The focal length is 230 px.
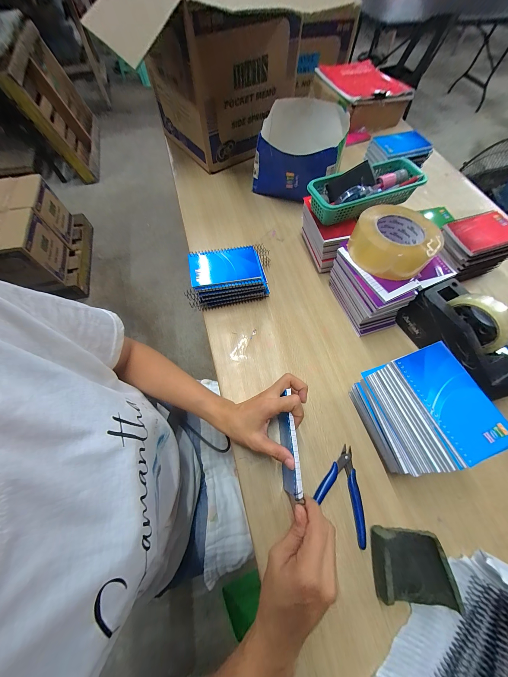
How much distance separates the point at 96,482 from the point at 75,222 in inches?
86.32

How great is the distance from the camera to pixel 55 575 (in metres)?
0.157

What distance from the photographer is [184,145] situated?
2.286 ft

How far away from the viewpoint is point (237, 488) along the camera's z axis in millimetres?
490

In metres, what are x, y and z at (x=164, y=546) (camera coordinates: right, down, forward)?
(-0.134, 0.310, 0.340)

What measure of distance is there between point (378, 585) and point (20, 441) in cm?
41.1

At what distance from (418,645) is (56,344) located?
541 mm

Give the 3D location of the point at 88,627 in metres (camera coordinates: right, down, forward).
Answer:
(-0.117, 0.203, 0.161)

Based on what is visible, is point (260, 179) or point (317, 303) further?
point (260, 179)

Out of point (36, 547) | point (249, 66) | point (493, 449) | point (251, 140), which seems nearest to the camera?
point (36, 547)

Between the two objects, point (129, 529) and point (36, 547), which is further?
point (129, 529)

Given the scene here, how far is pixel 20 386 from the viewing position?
177mm

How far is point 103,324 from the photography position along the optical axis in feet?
0.991

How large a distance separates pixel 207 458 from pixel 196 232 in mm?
600

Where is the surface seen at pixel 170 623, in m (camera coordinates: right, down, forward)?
(-0.352, 1.202, 0.963)

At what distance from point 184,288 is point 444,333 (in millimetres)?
1434

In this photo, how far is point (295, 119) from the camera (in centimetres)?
61.0

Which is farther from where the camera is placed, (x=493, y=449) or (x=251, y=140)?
(x=251, y=140)

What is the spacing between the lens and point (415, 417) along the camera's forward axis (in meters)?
0.287

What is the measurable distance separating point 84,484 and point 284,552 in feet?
0.689

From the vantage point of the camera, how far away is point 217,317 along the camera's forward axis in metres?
0.467

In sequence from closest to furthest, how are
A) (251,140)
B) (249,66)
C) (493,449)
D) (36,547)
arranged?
(36,547), (493,449), (249,66), (251,140)

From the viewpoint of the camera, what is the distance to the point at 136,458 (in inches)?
9.15
